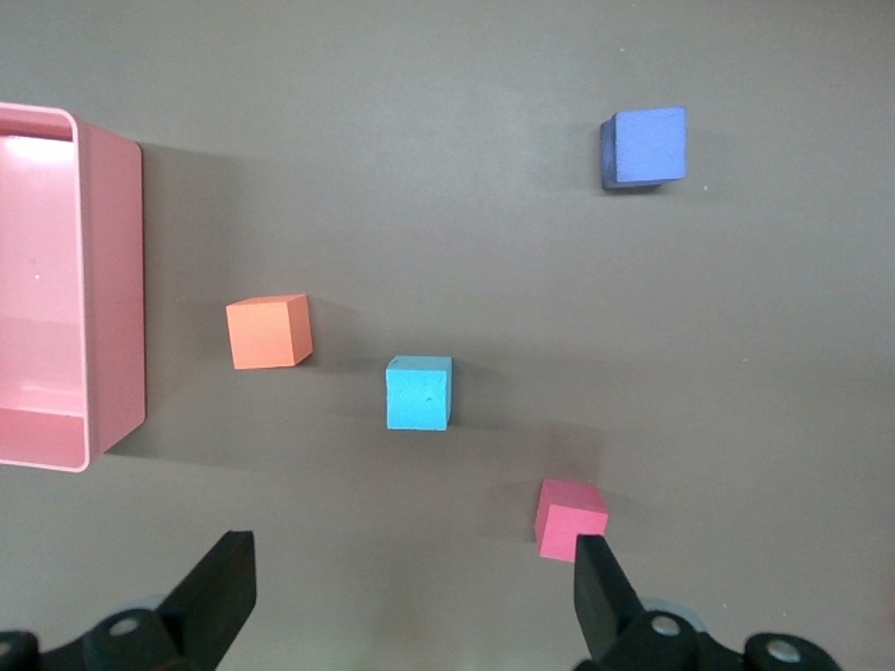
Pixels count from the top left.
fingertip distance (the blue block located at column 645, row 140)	41.8 centimeters.
